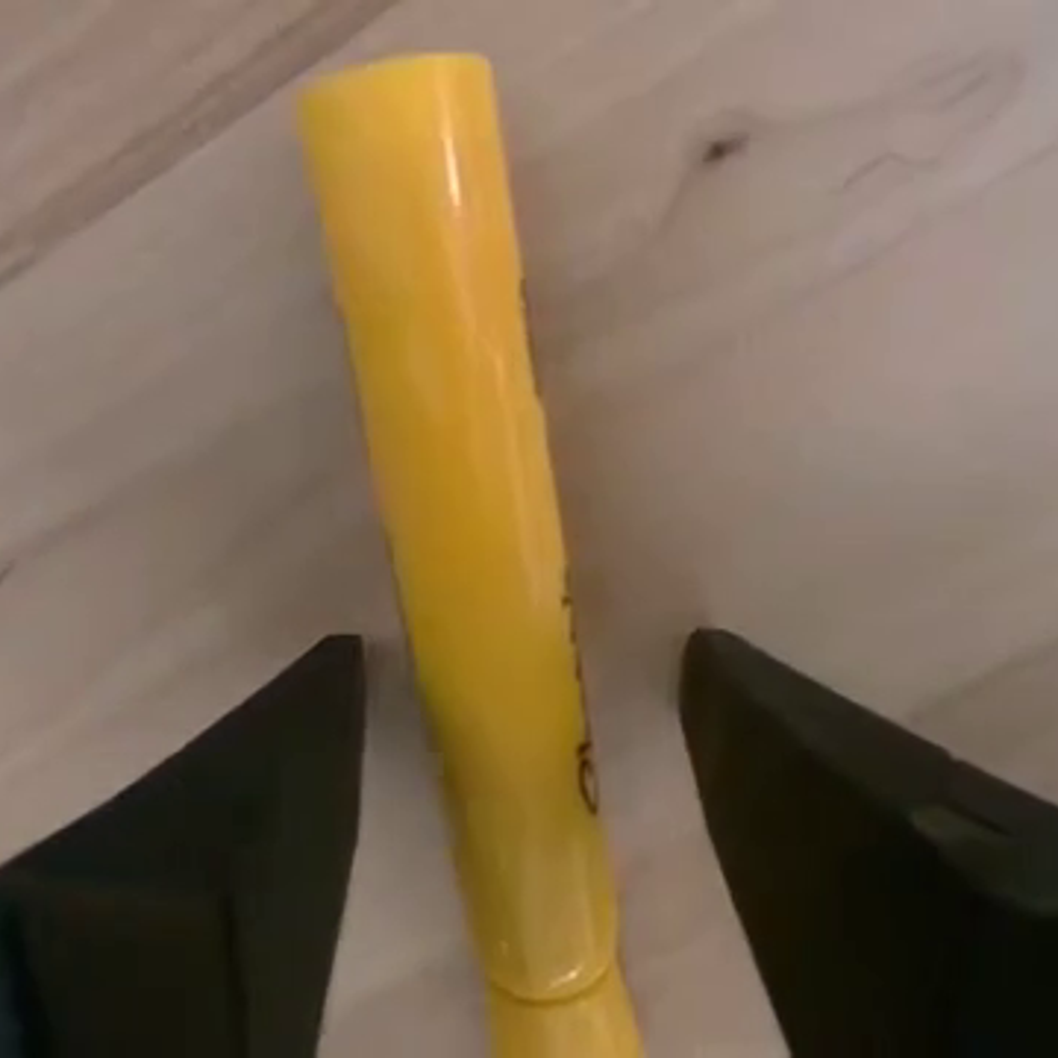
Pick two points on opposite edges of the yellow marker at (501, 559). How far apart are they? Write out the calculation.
True span ≈ 1.6 cm
Edge pixels: (397, 577), (563, 549)
Span in the image = √((563 − 397)² + (577 − 549)²) = 168 px
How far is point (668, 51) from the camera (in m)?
0.089
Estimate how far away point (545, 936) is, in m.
0.100
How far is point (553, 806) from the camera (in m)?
0.097
